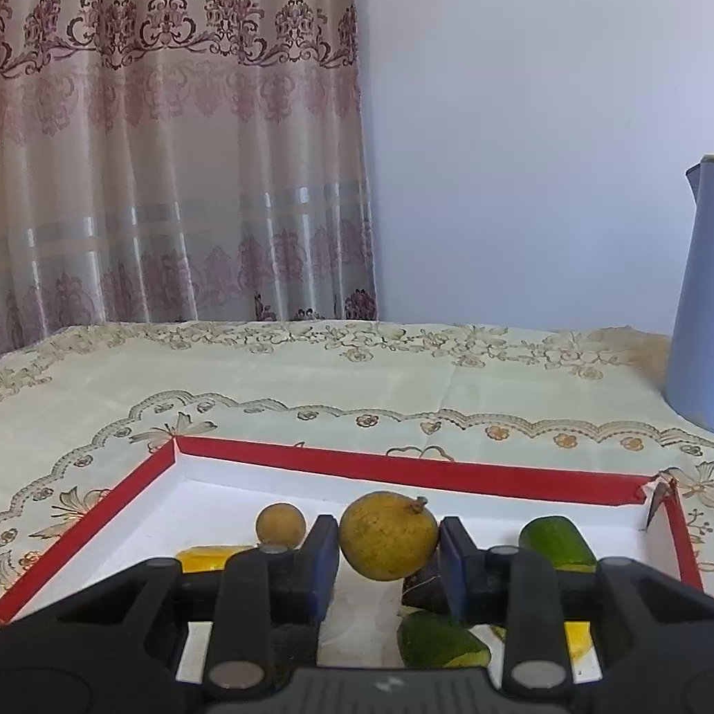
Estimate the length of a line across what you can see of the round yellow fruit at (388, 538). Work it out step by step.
Physical span ≈ 2.5 cm
Endpoints: (388, 490), (388, 580)
Apparent span = 580 - 490 = 90 px
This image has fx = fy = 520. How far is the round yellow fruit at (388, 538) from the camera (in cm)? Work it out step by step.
Depth = focal length · physical span / apparent span = 520 · 2.5 / 90 = 14.4 cm
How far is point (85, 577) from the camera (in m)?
0.25
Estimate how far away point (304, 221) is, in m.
1.26
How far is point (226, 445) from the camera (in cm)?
33.4
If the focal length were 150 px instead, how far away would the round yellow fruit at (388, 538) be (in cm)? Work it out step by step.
Depth = focal length · physical span / apparent span = 150 · 2.5 / 90 = 4.2 cm
